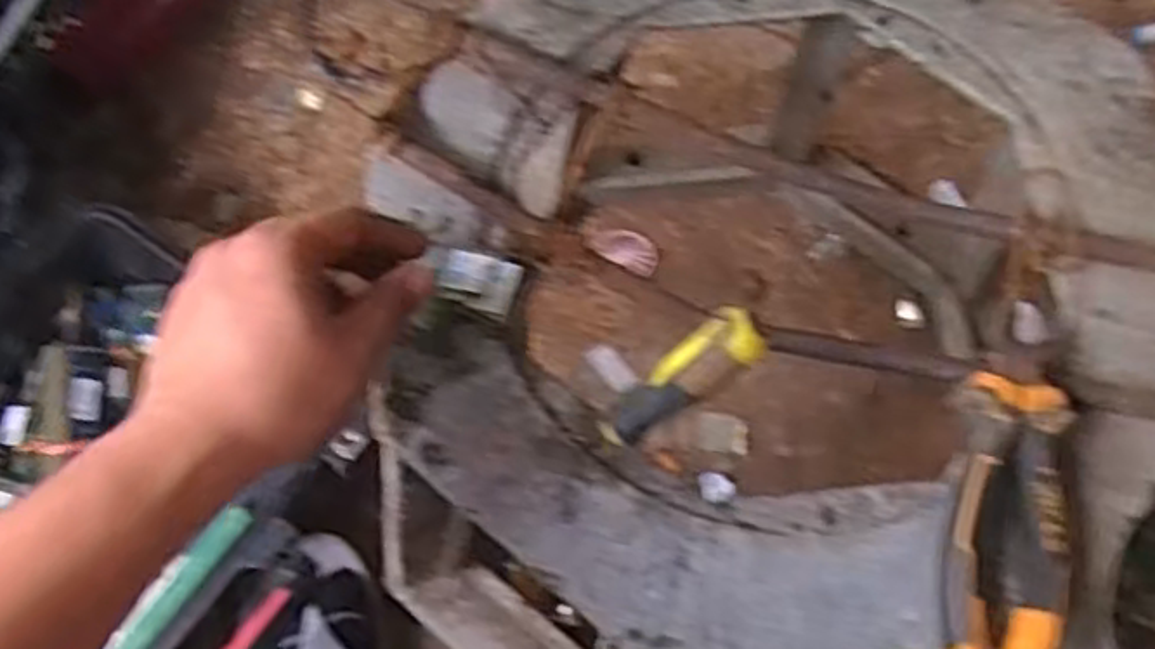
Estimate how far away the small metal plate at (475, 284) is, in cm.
48.8
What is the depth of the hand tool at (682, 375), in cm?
44.5
